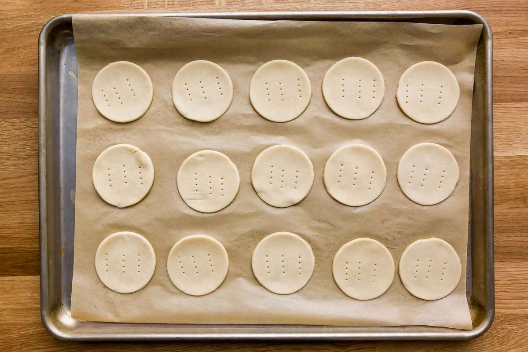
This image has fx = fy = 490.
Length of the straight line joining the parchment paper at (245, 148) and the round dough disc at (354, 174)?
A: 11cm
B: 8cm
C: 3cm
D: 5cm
A

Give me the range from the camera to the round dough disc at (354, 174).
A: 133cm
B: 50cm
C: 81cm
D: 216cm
B

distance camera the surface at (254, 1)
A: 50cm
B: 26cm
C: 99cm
A

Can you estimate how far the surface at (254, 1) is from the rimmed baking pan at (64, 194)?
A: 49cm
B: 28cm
B

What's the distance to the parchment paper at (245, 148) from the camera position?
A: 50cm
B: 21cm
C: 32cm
A

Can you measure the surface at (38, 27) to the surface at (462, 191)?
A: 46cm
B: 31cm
A

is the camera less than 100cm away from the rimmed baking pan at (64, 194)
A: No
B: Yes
B

